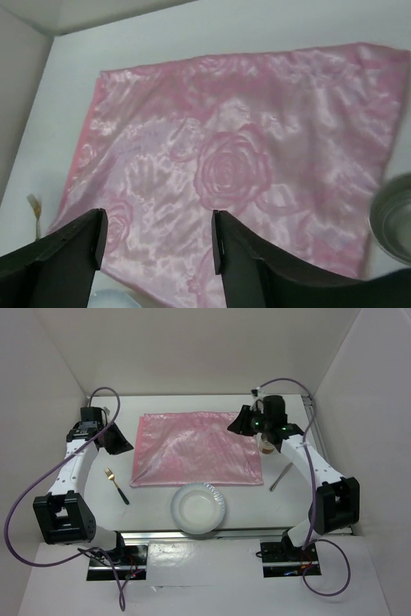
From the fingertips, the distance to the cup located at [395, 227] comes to 27.8 cm.
